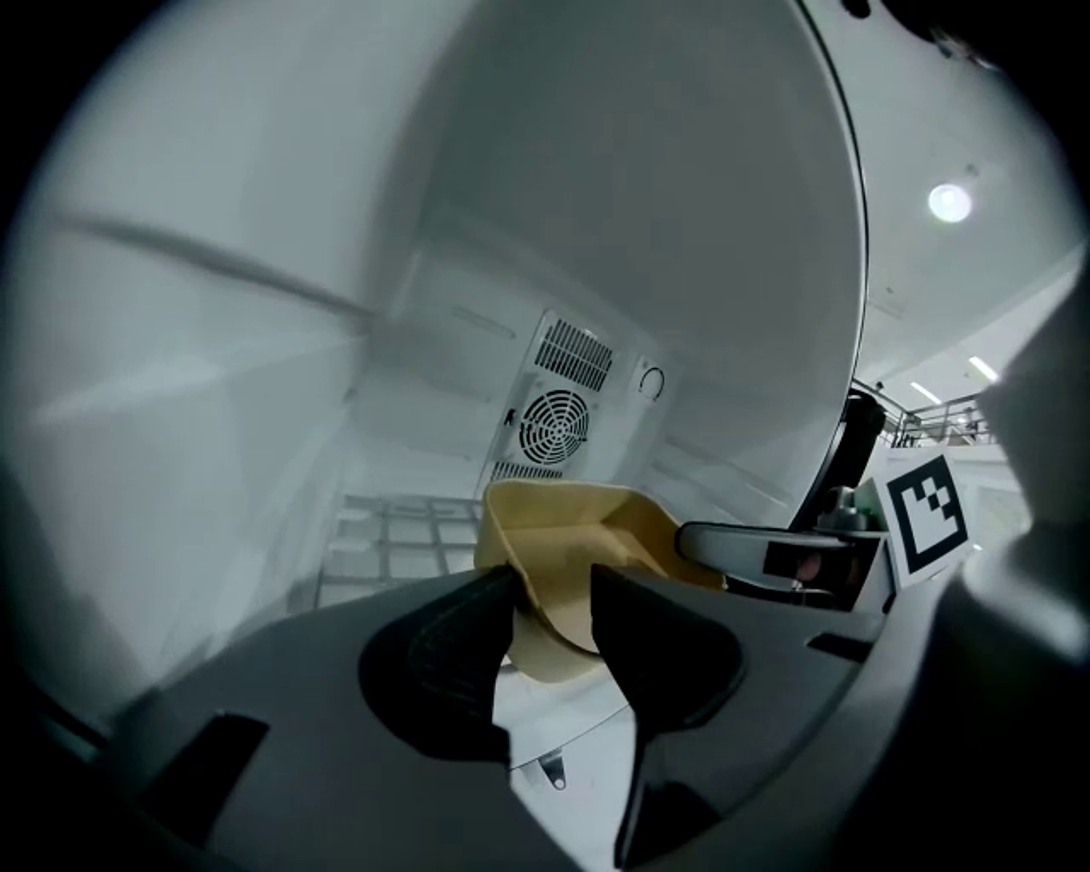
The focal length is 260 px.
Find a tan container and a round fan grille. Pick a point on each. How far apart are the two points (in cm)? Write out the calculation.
Tan container: pixel (547, 528), depth ≈ 15.8 cm
Round fan grille: pixel (554, 423), depth ≈ 24.7 cm
Difference in the image plane ≈ 7.3 cm
Depth difference = 24.7 − 15.8 = 8.9 cm
Total distance = √(difference in the image plane² + depth difference²) = √(7.3² + 8.9²) = 11.5 cm
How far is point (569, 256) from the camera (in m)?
0.17
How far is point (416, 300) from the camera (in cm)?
15.9
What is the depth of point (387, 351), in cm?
16.3
